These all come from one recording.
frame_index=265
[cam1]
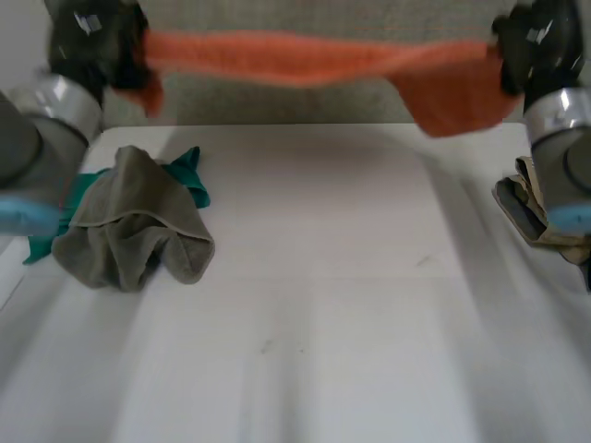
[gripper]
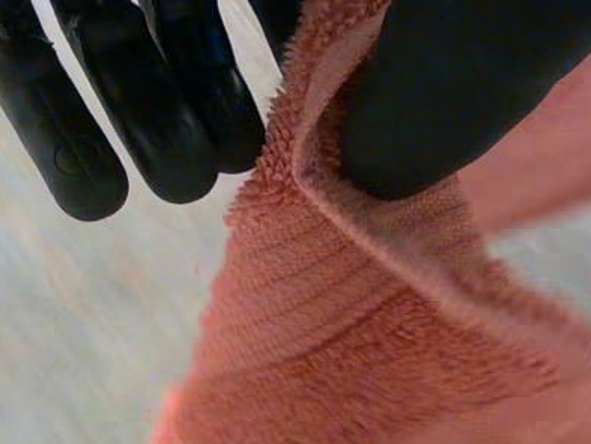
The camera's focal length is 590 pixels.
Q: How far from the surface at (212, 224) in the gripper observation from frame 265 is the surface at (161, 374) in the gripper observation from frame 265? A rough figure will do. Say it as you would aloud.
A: fourteen centimetres
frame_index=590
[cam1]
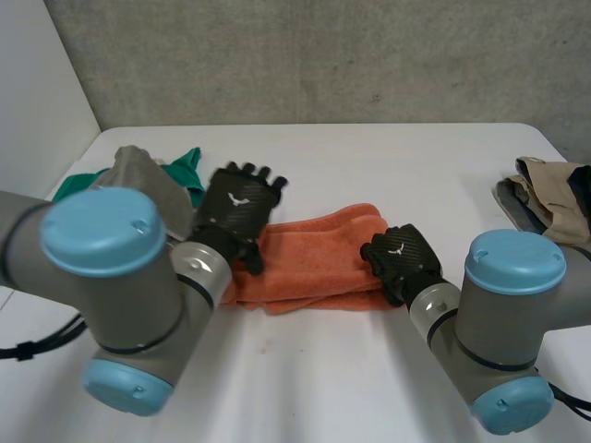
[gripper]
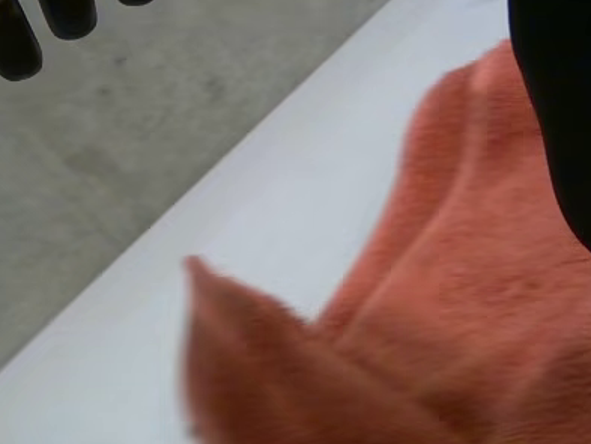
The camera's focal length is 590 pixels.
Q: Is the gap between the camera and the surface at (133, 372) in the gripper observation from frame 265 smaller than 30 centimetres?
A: no
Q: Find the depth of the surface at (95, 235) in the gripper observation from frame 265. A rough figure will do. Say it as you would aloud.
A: fifty-three centimetres
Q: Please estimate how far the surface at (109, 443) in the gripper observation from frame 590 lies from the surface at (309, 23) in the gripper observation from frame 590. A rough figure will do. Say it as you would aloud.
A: sixty-one centimetres
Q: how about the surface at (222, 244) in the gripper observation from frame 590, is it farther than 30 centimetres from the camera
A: yes
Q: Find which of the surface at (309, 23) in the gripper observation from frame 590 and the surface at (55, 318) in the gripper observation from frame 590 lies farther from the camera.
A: the surface at (309, 23) in the gripper observation from frame 590
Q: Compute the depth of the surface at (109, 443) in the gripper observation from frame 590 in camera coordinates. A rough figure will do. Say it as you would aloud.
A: thirty-six centimetres
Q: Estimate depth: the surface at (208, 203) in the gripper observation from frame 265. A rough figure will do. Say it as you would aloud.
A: fifty-six centimetres
